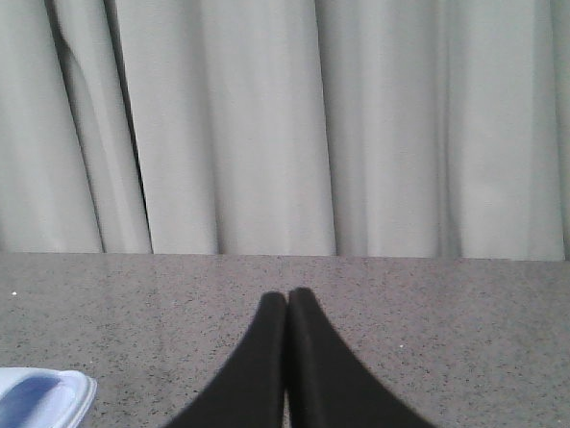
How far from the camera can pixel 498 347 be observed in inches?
17.48

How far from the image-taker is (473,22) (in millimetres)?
546

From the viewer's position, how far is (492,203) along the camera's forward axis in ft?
1.98

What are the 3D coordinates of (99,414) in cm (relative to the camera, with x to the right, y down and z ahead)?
(-14.9, 16.0, 38.7)

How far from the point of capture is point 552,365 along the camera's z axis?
1.367 feet

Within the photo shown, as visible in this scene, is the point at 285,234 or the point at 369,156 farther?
the point at 285,234

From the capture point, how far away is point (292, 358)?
3.59 inches

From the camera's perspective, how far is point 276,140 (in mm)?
616

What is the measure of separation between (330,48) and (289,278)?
29.2cm

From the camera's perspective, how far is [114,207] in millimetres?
682

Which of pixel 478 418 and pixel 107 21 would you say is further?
pixel 107 21

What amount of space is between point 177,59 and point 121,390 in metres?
0.39

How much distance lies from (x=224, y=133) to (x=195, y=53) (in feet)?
0.36

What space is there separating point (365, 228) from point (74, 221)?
418mm

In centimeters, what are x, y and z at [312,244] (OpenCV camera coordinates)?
(3.8, 4.2, 64.7)

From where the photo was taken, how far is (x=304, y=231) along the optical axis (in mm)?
643

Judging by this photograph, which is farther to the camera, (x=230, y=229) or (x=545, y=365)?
(x=230, y=229)

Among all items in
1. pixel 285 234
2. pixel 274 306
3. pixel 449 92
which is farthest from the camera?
pixel 285 234

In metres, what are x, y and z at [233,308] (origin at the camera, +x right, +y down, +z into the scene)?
(-0.058, 0.105, 0.531)

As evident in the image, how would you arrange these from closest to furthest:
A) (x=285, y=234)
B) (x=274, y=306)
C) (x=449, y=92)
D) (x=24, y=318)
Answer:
(x=274, y=306) → (x=24, y=318) → (x=449, y=92) → (x=285, y=234)

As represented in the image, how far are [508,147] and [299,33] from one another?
0.29 metres

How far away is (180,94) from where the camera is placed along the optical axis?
60.4 centimetres

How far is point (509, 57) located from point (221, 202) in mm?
411
